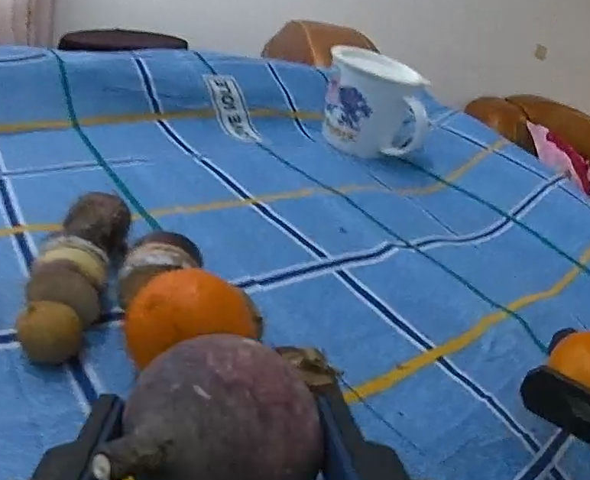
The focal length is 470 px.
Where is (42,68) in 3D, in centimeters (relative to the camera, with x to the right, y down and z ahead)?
(-21.7, -16.0, 35.2)

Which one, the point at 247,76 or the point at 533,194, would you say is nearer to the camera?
the point at 533,194

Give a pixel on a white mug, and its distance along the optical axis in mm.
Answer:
[371, 112], 446 mm

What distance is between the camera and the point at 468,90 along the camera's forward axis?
260.0cm

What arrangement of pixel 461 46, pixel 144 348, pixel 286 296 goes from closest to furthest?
pixel 144 348
pixel 286 296
pixel 461 46

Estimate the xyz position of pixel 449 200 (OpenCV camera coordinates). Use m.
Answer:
(0.147, -0.039, 0.425)

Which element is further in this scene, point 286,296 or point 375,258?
point 375,258

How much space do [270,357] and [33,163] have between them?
27.1 cm

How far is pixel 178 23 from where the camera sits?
2255 mm

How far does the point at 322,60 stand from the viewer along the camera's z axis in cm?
135.8

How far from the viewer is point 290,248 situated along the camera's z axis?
0.894 ft

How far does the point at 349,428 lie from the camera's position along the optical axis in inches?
3.90

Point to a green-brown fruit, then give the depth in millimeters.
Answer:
(50, 332), 152 millimeters

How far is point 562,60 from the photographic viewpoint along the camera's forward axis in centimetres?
253.6

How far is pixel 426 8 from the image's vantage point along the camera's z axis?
7.680 ft

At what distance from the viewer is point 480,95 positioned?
2620 mm

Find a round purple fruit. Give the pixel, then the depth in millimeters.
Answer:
(225, 437), 86 millimeters

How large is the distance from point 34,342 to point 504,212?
0.40 meters

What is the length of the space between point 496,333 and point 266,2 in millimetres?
2414

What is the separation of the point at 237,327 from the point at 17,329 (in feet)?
0.28
